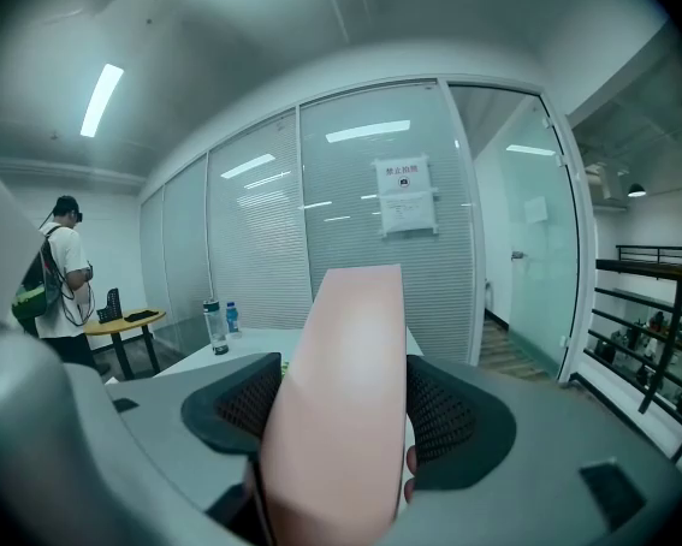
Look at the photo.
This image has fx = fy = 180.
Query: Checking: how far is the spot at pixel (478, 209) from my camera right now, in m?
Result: The depth is 0.925 meters.
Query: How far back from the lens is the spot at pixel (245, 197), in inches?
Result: Depth: 53.9 inches.
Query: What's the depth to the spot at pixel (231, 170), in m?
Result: 1.393 meters or so.
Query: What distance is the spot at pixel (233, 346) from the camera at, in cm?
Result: Its depth is about 79.3 centimeters.
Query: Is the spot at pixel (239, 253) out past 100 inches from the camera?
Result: No.
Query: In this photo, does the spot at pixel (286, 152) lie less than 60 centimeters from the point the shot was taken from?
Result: No.
